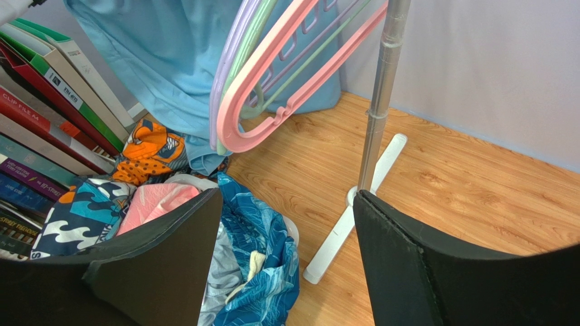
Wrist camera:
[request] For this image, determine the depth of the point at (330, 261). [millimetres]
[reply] roughly 514mm
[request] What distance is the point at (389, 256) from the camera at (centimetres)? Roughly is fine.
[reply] roughly 9cm
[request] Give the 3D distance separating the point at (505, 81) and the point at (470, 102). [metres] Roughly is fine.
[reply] roughly 0.08m
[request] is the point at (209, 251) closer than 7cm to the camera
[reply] no
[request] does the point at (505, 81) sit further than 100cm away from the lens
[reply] no
